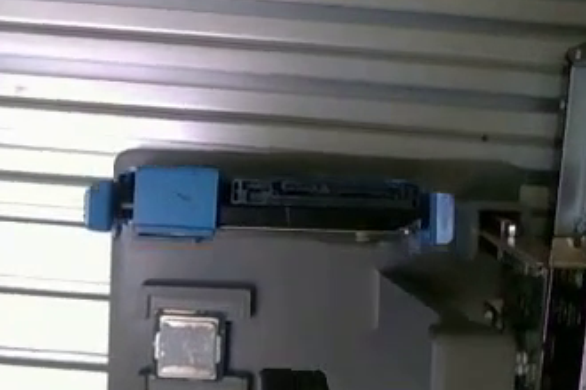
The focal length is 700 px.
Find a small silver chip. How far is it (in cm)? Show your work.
Location: (189, 339)
Edges: (154, 344), (220, 348)
Span in the image = sqrt((220 - 154)^2 + (348 - 344)^2) = 66 px
Actual span: about 3.4 cm
Depth = focal length * actual span / span in the image = 700 * 3.4 / 66 = 36.1 cm
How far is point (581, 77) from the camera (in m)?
0.37
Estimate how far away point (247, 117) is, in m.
0.38
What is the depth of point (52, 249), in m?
0.38
